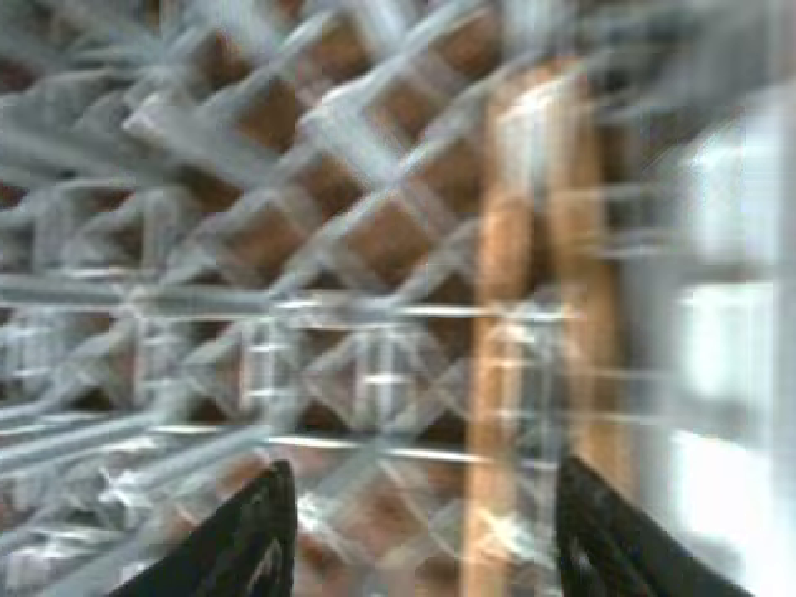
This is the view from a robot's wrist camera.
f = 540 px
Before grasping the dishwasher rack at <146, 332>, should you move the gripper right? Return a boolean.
False
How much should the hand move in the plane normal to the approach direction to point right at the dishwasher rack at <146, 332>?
Left 4.9 inches; down 1.8 inches
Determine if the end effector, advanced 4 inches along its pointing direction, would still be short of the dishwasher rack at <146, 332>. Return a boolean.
True
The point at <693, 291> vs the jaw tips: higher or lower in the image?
Higher
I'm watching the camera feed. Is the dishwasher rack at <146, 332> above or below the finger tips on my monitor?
Above
